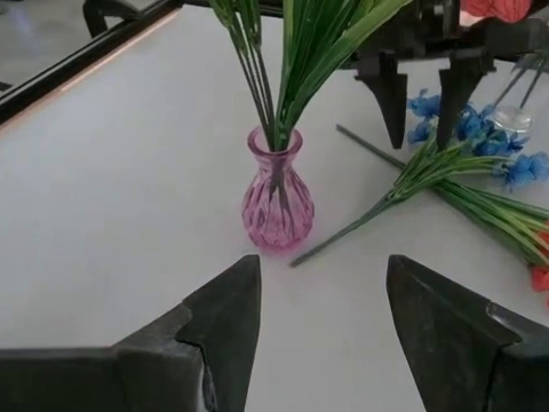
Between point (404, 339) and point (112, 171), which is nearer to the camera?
point (404, 339)

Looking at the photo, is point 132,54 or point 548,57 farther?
point 132,54

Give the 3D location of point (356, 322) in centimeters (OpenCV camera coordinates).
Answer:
(6.4, 9.0, 28.3)

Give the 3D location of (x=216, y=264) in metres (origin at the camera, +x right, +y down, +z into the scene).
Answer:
(-0.049, 0.051, 0.321)

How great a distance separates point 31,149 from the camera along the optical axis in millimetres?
426

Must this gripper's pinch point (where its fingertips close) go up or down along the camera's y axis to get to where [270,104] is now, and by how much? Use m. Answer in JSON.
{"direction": "up", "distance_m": 0.086}

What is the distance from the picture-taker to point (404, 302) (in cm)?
9.1

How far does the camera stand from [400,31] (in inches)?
10.37

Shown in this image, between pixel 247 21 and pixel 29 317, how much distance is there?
0.271m

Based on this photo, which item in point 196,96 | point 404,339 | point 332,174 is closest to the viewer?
point 404,339

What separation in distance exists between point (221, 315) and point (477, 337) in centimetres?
4.5

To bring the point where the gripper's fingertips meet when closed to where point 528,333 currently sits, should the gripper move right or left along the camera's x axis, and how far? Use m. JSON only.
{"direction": "right", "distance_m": 0.027}

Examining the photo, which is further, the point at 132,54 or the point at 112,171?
the point at 132,54

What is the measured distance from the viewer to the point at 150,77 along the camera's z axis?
1.716 ft

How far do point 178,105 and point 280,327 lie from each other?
321mm

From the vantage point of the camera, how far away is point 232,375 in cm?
7.6

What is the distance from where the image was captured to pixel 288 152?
248 millimetres

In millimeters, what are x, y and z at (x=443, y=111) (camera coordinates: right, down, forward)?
(145, -81, 312)

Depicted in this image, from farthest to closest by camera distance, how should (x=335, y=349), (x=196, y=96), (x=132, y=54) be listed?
(x=132, y=54)
(x=196, y=96)
(x=335, y=349)

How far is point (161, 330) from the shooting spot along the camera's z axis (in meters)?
0.064

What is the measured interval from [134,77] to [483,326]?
1.823 feet

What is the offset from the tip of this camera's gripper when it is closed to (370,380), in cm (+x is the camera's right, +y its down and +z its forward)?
(5.2, 10.2, 14.6)

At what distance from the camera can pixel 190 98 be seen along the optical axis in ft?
1.600

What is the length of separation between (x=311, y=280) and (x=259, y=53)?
18.0cm

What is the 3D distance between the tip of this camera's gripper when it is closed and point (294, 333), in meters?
0.186

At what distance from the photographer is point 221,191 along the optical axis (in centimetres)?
37.7

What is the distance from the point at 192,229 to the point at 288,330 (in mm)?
131
